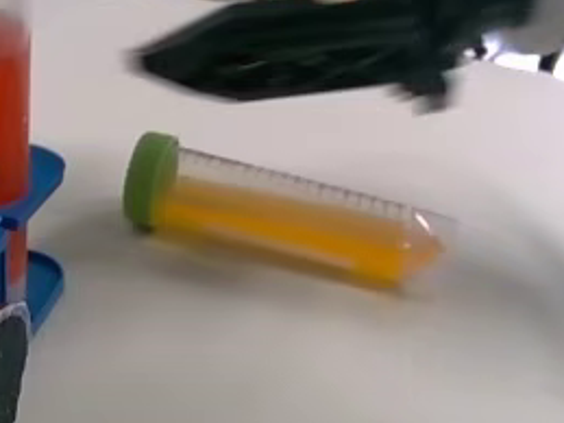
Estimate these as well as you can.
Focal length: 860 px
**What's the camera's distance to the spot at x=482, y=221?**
37.4 cm or so.

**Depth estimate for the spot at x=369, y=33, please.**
The spot at x=369, y=33 sits about 25.2 cm away.

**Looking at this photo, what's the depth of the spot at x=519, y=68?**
I'd say 61.6 cm.

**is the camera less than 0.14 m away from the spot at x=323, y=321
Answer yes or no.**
no

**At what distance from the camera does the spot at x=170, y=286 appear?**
That's 28.7 cm.

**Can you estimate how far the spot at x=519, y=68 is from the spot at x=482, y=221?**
roughly 27.6 cm

